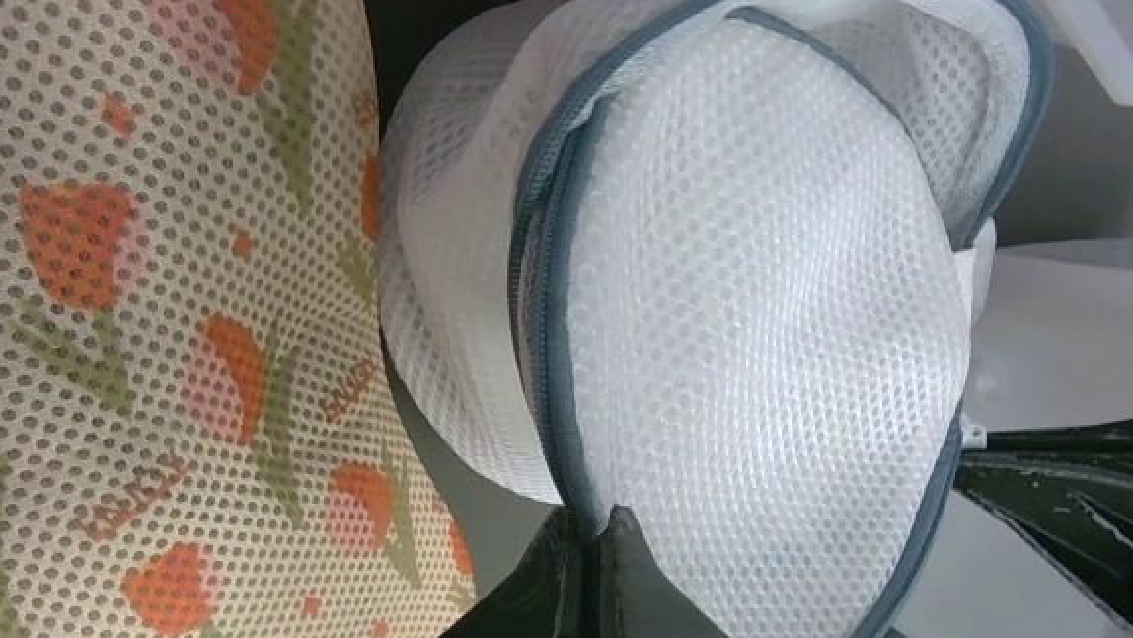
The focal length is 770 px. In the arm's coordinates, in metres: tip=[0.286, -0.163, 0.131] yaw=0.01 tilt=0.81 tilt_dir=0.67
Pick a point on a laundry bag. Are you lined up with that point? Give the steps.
Laundry bag: at (687, 206)
Where the gripper would land if it went straight down: (397, 403)
Gap right in the image ≈ 0.034 m
Gap up in the image ≈ 0.056 m
Image right, in the arm's axes = (cos(yaw), sin(yaw)) = (cos(0.01), sin(0.01)) = (1.000, 0.010)
Image up, in the arm's axes = (-sin(yaw), cos(yaw)) = (-0.010, 1.000)
Move = gap right × image right + gap up × image up = 0.034 × (1.000, 0.010) + 0.056 × (-0.010, 1.000) = (0.033, 0.056) m
Target = tip + move = (0.286, -0.163) + (0.033, 0.056) = (0.319, -0.107) m
Distance to move = √(0.033² + 0.056²) = 0.065 m
Lined up (within 0.02 m)? 0.065 ≥ 0.02, so no
